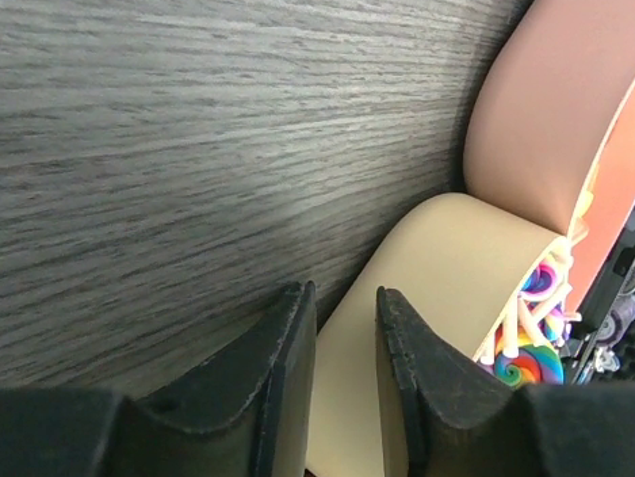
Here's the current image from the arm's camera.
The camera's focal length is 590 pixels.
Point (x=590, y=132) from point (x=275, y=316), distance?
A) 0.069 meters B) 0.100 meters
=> B
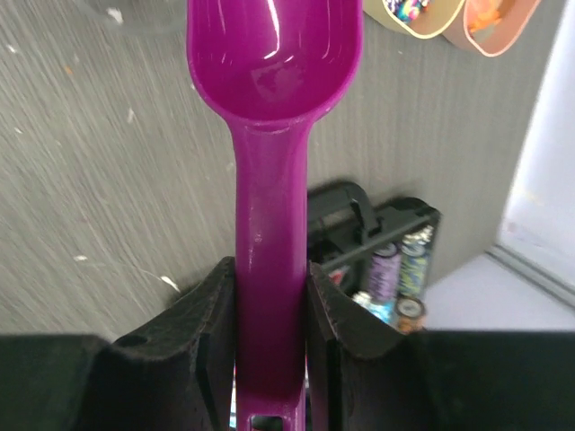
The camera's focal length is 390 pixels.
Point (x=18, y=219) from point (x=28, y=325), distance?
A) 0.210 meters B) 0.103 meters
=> B
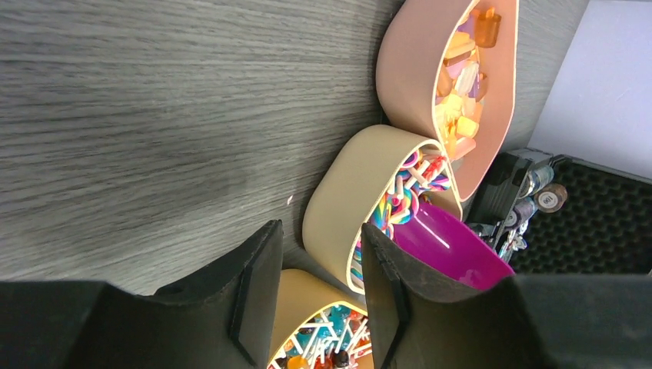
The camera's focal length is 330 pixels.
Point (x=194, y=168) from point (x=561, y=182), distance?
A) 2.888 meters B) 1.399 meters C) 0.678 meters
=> C
